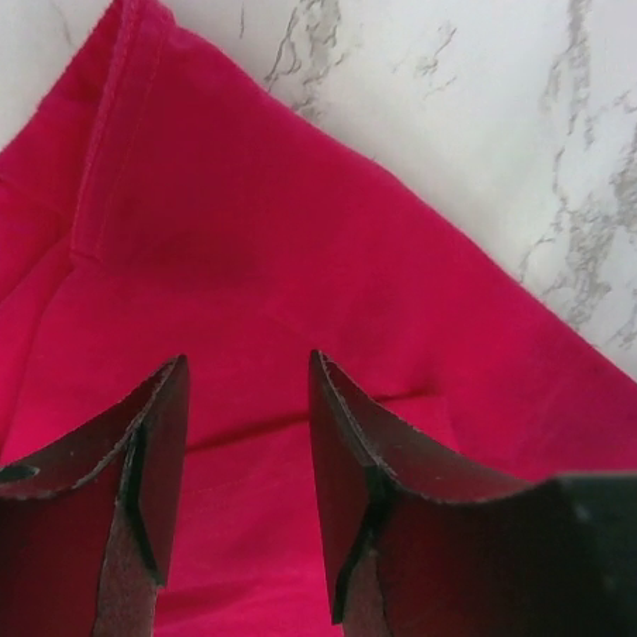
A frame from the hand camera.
The brighter red cloth t-shirt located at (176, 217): left or right of the hand?
Left.
How far does the TCP still need to travel forward to reach the level of the brighter red cloth t-shirt in centimeters?
3.6 cm.
